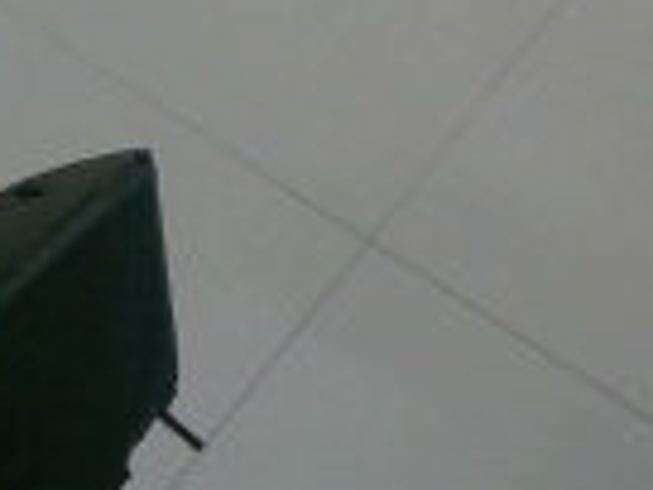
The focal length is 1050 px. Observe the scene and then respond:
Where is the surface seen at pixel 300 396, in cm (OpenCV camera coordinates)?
(-0.4, 2.7, 19.8)

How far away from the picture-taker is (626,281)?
0.19 metres

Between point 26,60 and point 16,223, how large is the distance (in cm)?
17.7

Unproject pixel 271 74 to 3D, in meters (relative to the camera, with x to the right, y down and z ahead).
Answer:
(-0.011, -0.037, 0.230)

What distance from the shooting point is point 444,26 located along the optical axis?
22.2 centimetres

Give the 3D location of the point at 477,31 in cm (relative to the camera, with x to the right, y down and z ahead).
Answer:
(3.2, -4.5, 21.9)

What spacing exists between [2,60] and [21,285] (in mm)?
189

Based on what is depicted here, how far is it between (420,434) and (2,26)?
140 mm

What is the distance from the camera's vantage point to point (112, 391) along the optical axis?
87mm

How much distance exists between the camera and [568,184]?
19.8 centimetres

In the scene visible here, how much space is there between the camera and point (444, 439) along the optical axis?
18.6cm

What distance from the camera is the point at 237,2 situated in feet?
0.79

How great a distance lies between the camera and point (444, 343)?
0.634ft

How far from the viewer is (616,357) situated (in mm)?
182

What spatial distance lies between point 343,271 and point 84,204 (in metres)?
0.12

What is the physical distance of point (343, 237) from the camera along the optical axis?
20.8 cm

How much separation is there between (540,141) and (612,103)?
0.055ft
